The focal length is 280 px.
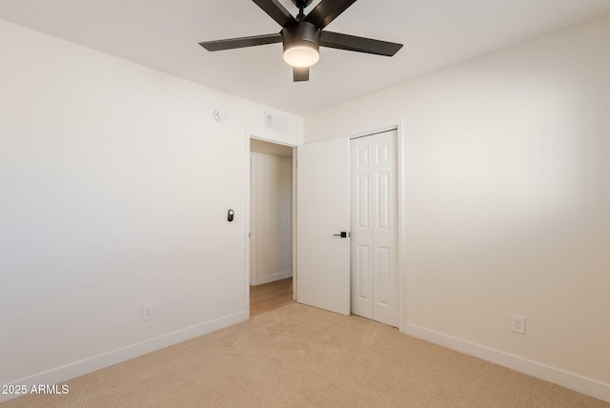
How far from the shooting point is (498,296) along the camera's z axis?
2.17 m

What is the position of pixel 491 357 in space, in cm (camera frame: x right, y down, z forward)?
(147, 121, 217)

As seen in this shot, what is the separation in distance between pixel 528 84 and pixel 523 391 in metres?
2.16

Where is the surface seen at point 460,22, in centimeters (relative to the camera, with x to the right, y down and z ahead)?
(104, -121, 184)

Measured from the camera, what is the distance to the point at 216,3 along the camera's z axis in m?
1.65

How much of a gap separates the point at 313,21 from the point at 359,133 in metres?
1.76

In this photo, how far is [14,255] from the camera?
1.82 m

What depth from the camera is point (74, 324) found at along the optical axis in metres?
2.01

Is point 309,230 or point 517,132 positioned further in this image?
point 309,230

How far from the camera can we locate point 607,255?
5.79ft

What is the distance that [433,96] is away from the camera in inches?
100

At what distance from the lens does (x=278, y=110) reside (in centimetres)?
344

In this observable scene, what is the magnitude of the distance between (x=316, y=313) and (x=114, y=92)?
9.58 feet

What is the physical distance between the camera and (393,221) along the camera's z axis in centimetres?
287

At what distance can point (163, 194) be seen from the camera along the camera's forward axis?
2.48m

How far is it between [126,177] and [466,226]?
288 cm

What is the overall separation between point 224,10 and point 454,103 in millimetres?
1974

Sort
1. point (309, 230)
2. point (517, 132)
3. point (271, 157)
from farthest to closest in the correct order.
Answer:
point (271, 157), point (309, 230), point (517, 132)

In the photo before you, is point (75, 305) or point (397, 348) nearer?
point (75, 305)

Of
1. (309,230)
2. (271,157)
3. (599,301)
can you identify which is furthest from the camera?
(271,157)

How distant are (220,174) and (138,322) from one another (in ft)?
4.96

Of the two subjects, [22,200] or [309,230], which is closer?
[22,200]

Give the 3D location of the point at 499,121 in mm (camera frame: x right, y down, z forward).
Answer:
(1543, -653, 2180)
